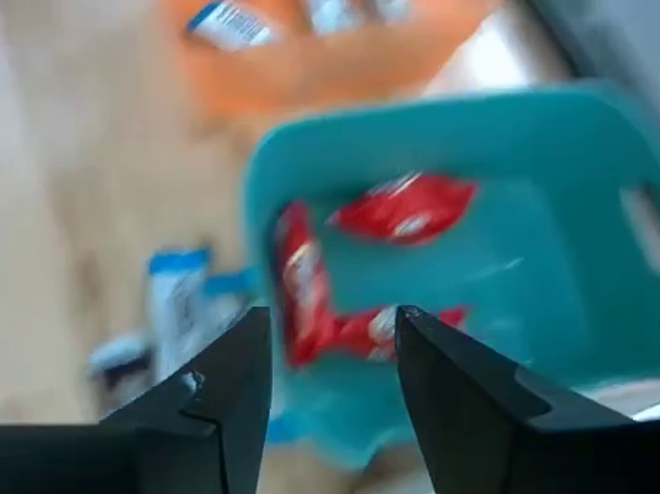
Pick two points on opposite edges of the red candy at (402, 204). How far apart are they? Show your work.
True size ~ 3.9 cm
Opposite edges: (399, 242), (406, 175)
Size in pixels = sqrt((406 - 399)**2 + (242 - 175)**2) = 67 px
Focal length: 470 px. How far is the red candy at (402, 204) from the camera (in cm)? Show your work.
Depth = focal length * true size / size in pixels = 470 * 3.9 / 67 = 27.4 cm
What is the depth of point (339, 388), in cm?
24.5
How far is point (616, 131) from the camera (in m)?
0.234
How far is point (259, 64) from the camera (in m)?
0.252
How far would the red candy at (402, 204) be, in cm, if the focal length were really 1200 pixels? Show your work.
Depth = focal length * true size / size in pixels = 1200 * 3.9 / 67 = 69.9 cm
